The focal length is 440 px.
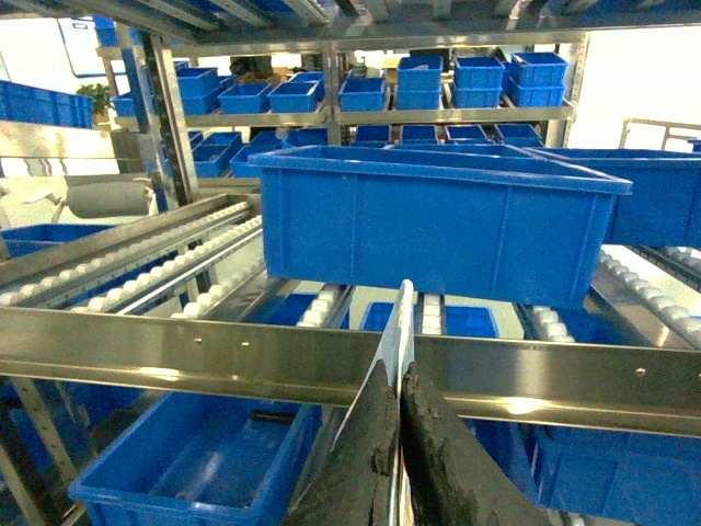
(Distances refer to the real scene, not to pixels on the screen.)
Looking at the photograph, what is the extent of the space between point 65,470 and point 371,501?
1.23 m

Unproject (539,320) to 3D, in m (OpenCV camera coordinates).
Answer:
(0.236, 0.066, 0.576)

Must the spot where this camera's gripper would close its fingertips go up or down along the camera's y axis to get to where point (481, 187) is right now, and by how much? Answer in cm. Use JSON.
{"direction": "up", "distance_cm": 12.4}

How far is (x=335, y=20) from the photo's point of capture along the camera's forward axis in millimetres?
1133

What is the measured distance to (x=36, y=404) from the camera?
2.969ft

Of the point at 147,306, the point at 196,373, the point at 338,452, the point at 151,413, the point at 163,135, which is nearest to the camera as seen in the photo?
the point at 338,452

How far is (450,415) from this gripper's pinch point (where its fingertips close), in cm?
2.5

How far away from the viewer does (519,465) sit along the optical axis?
0.87 metres

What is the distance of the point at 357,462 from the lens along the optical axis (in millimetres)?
67

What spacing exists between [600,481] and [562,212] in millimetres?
598

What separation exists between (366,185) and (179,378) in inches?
13.17

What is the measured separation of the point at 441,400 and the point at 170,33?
128.7 centimetres

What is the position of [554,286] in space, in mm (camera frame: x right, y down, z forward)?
(257, 21, 577)

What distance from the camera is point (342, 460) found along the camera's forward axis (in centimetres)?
6.7

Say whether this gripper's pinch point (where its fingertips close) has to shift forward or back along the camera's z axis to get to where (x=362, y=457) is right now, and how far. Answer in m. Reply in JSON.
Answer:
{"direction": "back", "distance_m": 0.034}

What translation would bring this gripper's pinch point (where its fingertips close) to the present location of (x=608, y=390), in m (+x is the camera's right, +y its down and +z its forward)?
(0.256, 0.105, 0.363)

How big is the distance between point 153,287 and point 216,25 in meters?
0.76

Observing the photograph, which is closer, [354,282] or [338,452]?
[338,452]

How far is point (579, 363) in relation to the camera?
1.510 ft

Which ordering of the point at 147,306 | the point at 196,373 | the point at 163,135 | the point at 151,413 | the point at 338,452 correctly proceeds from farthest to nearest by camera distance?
the point at 163,135 > the point at 151,413 > the point at 147,306 > the point at 196,373 > the point at 338,452

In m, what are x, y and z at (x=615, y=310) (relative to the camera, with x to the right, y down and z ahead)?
(0.341, 0.054, 0.584)

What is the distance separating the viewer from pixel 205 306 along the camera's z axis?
63.6 cm

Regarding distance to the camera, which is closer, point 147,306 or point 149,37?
point 147,306

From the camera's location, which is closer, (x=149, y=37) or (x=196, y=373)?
(x=196, y=373)

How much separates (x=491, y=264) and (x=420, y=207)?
11.9cm

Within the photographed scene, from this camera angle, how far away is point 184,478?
3.492ft

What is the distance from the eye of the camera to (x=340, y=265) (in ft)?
2.01
